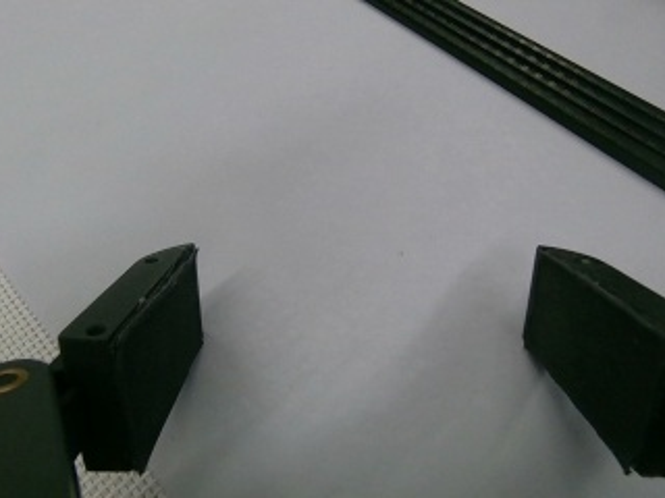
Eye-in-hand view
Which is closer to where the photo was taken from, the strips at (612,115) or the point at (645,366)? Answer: In the comparison between the strips at (612,115) and the point at (645,366), the closer to the camera is the point at (645,366).
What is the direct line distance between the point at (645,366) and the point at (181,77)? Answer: The point at (645,366) and the point at (181,77) sit about 13.9 centimeters from each other.
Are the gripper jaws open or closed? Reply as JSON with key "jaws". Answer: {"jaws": "open"}
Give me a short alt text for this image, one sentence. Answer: Two dark gripper jaws over a plain pale surface, with a dark ribbed item near the top edge.
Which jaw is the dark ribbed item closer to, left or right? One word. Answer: Right
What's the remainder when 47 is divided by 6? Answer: It's 5
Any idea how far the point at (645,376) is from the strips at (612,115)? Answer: The distance from the point at (645,376) to the strips at (612,115) is 9.7 centimeters.
